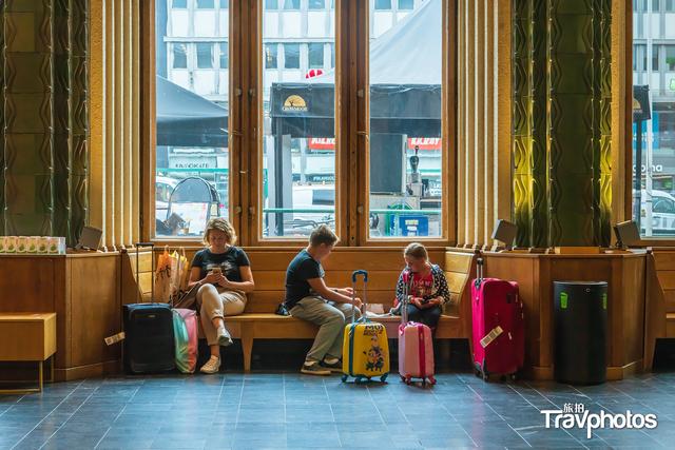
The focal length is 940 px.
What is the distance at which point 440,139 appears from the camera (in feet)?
27.4

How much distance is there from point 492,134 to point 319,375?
2414mm

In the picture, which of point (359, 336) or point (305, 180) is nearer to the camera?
point (359, 336)

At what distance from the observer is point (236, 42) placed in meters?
8.21

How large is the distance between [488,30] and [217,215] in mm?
2807

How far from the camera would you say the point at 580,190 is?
6.98 m

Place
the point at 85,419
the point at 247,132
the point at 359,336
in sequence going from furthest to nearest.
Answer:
the point at 247,132, the point at 359,336, the point at 85,419

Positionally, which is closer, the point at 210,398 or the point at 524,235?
the point at 210,398

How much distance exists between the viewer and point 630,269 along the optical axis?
22.9 ft

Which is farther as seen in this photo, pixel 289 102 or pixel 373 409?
pixel 289 102

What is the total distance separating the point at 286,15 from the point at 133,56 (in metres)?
1.38

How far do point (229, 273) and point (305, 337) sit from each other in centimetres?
82

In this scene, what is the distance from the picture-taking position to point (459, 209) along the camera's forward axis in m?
8.16

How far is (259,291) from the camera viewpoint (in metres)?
8.02

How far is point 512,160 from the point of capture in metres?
7.41

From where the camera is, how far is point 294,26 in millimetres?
8281

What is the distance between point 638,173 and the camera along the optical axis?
814cm

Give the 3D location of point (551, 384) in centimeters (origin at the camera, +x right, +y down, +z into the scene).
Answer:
(150, 111, 657)

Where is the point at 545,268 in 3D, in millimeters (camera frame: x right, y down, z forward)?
(1503, 312, 6773)

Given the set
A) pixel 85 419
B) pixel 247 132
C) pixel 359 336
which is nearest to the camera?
pixel 85 419

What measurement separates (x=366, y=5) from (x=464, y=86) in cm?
113

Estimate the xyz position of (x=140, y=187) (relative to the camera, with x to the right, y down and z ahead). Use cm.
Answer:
(-170, -33, 812)

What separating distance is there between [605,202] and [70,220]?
402cm
